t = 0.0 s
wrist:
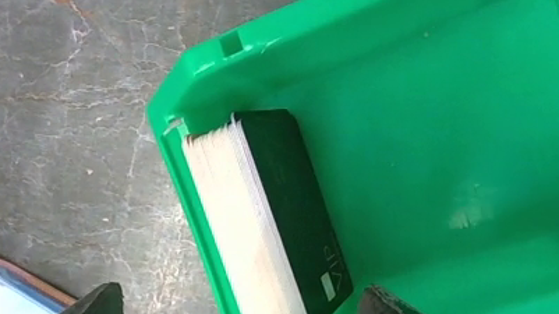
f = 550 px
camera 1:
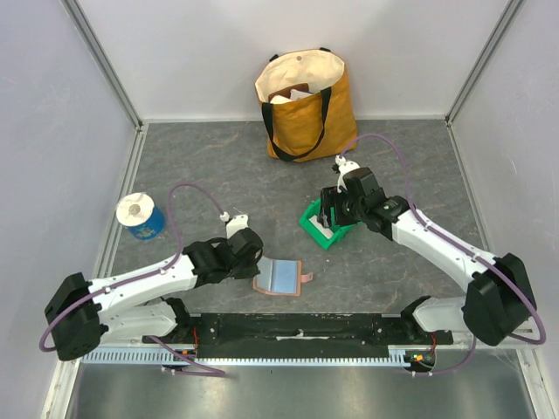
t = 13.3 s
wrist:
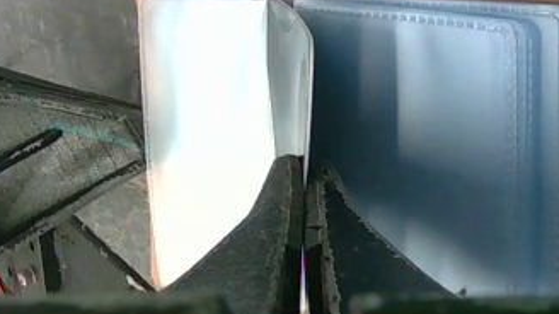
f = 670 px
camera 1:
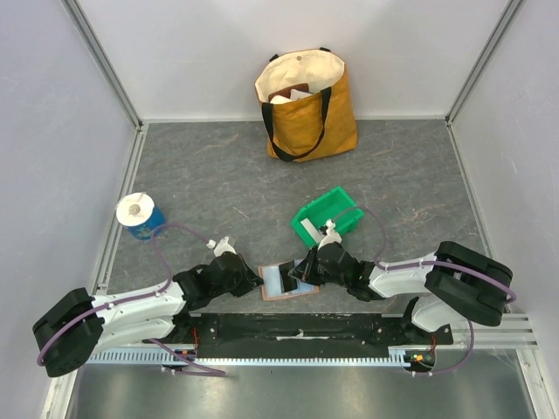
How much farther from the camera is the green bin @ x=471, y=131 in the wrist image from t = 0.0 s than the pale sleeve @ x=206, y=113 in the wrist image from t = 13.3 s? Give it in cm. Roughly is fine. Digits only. 4
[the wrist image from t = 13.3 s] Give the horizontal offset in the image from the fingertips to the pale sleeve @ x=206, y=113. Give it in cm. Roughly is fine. left by 3
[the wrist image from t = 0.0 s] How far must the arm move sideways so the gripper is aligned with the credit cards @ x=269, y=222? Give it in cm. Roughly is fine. right by 1
